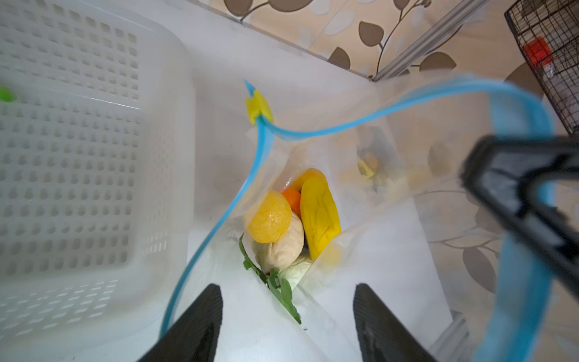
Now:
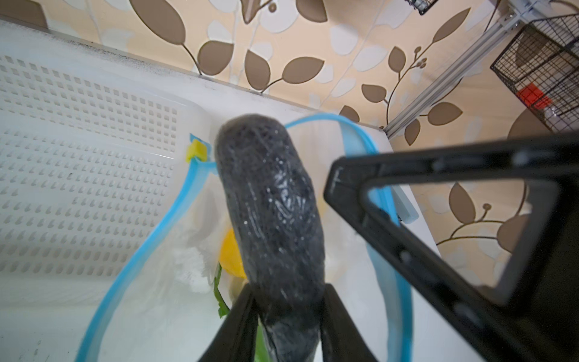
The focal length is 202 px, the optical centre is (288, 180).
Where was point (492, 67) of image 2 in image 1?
[506, 13]
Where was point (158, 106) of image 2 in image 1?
[105, 28]
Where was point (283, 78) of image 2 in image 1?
[270, 2]
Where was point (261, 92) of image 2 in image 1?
[240, 20]
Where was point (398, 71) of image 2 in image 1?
[401, 9]
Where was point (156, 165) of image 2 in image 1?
[117, 119]
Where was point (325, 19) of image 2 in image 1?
out of view
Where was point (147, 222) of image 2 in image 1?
[121, 195]
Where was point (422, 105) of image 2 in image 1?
[417, 54]
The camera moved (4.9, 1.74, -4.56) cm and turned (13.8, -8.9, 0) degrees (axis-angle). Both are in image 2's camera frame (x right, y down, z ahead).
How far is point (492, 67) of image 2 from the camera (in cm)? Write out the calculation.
Same point in image 1: (506, 13)
Lens distortion: small, but non-square pixels can throw off triangulation
Depth by eye ≈ 42.1 cm
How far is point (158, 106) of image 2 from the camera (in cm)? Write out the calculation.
Same point in image 1: (105, 28)
Lens distortion: small, but non-square pixels can throw off triangulation
Depth by eye ≈ 29.6 cm
